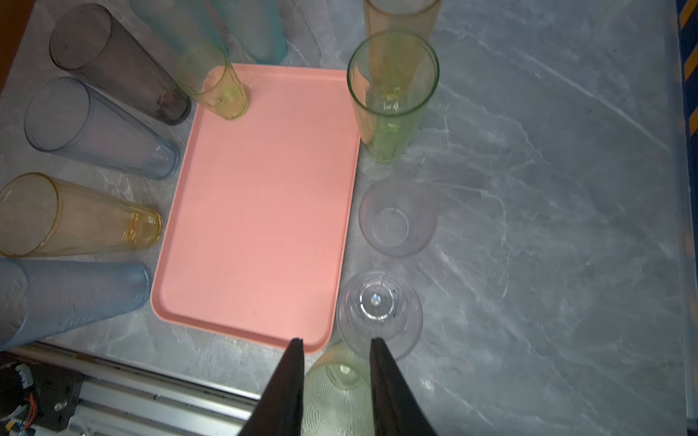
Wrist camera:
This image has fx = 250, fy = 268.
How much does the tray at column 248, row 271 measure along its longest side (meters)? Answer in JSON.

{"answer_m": 0.386}

